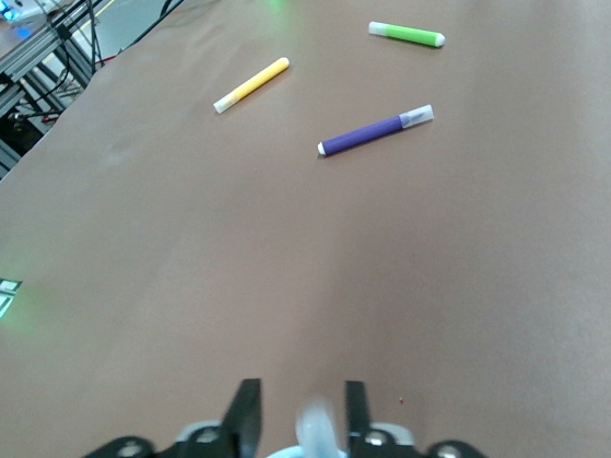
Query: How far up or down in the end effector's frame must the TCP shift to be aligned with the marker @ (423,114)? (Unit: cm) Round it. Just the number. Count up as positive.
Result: 17
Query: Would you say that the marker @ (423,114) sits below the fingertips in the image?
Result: no
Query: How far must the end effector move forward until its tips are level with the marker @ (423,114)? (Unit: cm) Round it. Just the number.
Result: 32
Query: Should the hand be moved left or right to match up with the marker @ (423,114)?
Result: right
